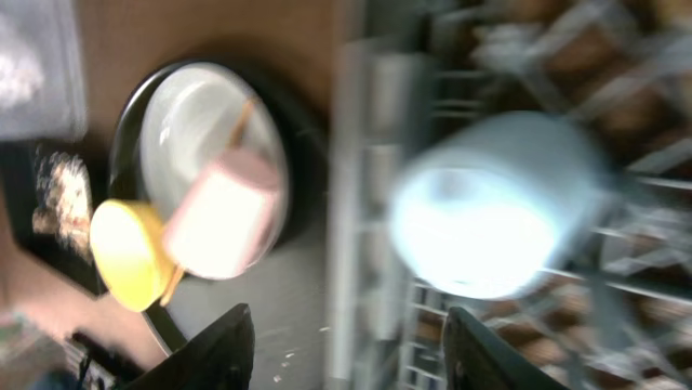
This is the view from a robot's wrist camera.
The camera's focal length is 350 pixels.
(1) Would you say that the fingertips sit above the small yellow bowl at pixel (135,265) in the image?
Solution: no
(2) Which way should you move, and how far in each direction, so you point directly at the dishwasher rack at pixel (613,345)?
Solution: 102 millimeters right, 35 millimeters down
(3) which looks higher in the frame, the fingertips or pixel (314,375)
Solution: the fingertips
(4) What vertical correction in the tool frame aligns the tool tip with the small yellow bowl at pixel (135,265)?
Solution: 168 millimeters down
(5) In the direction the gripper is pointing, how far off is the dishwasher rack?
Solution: about 24 millimeters
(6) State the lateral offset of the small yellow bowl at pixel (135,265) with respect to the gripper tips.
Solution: 238 millimeters left
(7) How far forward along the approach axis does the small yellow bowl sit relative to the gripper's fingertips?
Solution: about 254 millimeters
